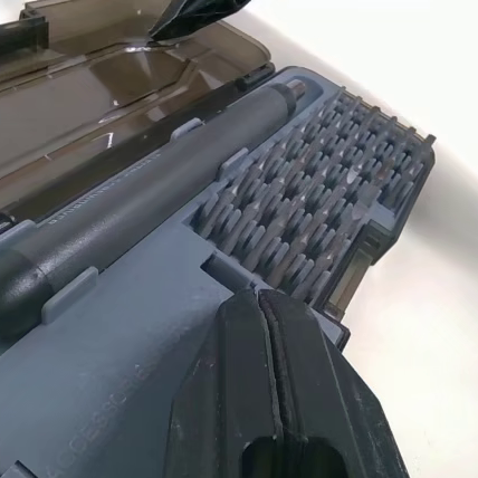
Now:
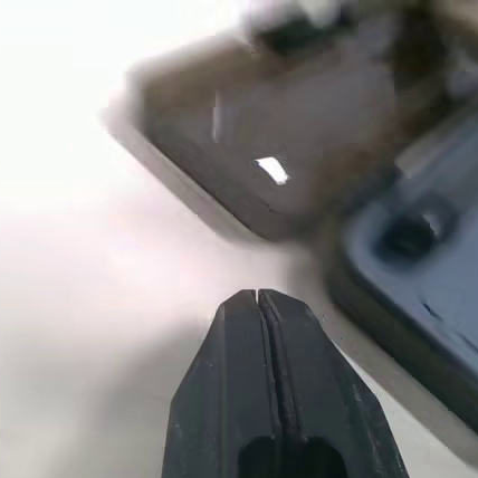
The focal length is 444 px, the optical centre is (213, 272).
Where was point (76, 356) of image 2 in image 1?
out of view
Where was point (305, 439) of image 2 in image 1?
on the gripper
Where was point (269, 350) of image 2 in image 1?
on the gripper
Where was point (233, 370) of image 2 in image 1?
on the gripper
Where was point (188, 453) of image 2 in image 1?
on the gripper
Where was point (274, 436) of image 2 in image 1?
on the gripper
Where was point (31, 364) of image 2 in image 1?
out of view
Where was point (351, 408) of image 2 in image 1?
on the gripper
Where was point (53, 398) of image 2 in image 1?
out of view
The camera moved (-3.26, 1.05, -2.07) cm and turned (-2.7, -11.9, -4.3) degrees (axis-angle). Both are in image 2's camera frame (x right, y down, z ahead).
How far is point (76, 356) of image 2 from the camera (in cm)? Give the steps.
In image 1: out of view, so can't triangulate
Depth ≈ 10.1 cm
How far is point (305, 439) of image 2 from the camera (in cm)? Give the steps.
In image 1: it moves with the camera, so can't triangulate
Depth ≈ 5.8 cm
